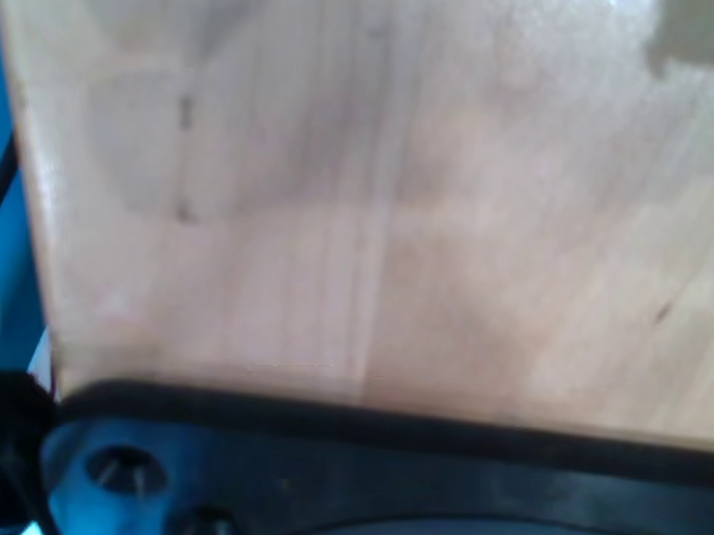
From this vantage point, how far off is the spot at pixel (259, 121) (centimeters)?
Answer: About 10.9 cm
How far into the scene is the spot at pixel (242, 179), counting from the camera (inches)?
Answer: About 4.5 in
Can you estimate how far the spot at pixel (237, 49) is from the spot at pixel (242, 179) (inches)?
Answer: About 0.7 in
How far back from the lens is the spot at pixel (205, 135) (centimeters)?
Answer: About 11.0 cm
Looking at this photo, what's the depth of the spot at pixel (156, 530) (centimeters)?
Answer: About 15.2 cm
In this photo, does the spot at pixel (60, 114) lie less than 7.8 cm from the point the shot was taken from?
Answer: No
